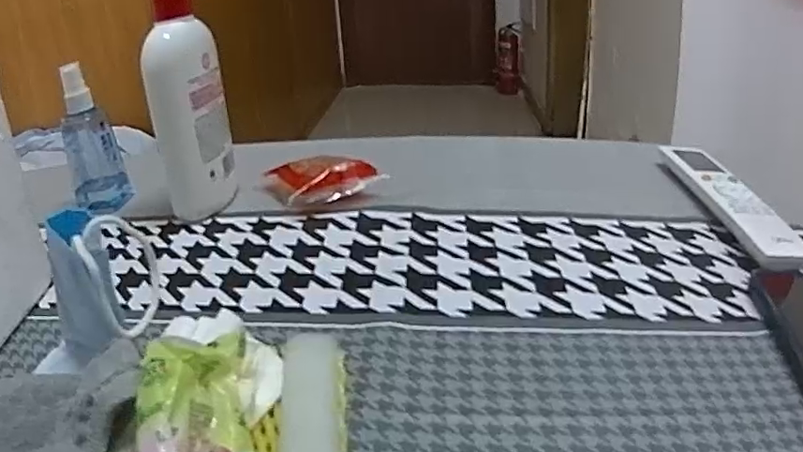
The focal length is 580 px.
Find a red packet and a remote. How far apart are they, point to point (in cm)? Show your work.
Red packet: at (323, 175), depth ≈ 39.5 cm
Remote: at (736, 208), depth ≈ 32.3 cm
Gap in the image plane ≈ 28.7 cm
Depth gap = 39.5 − 32.3 = 7.2 cm
Distance = √(gap in the image plane² + depth gap²) = √(28.7² + 7.2²) = 29.6 cm
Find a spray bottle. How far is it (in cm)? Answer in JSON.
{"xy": [94, 143], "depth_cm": 42.6}
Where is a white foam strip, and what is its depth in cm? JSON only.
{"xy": [314, 433], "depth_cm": 20.3}
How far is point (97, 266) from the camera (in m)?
0.221
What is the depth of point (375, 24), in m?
3.481
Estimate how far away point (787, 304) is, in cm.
24.6
